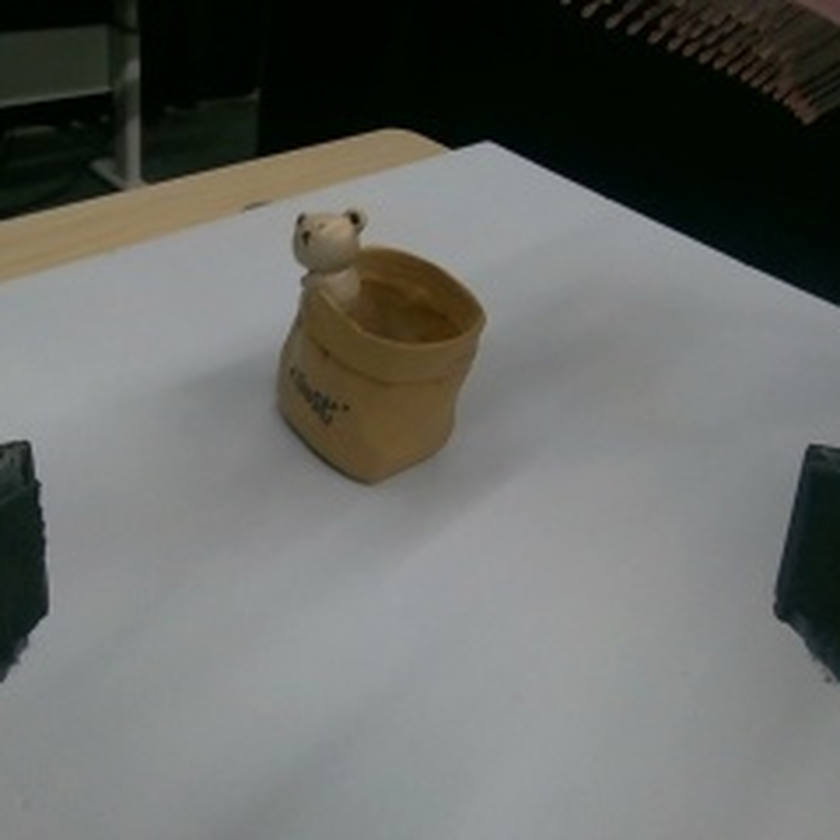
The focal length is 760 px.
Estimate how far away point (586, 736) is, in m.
0.27
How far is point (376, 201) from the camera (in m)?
0.56
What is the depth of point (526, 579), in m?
0.32
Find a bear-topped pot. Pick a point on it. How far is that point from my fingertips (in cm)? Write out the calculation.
Where the fingertips would meet: pixel (407, 470), depth: about 11.4 cm
Bear-topped pot: pixel (376, 358), depth: about 29.7 cm
Ahead = object depth - fingertip depth = 29.7 - 11.4 = 18.3 cm
Right of the fingertips: about 0.3 cm
Down from the fingertips: about -3.1 cm
Straight-line distance = sqrt(ahead^2 + right^2 + down^2) = sqrt(18.3^2 + 0.3^2 + (-3.1)^2) = 18.6 cm
